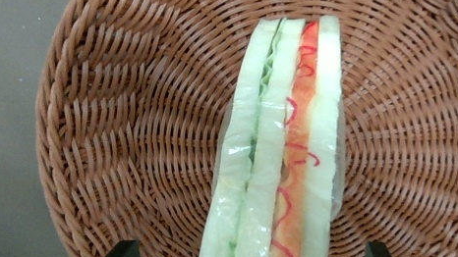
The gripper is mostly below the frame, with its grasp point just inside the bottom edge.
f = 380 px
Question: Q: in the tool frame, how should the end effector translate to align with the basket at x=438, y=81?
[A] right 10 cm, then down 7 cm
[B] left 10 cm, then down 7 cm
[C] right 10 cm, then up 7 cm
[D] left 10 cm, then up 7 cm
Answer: [C]

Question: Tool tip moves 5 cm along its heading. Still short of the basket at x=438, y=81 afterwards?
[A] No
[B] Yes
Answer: [B]

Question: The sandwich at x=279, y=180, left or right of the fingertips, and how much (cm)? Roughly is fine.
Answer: Right 1 cm

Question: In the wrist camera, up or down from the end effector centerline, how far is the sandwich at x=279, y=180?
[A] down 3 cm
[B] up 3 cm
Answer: [B]

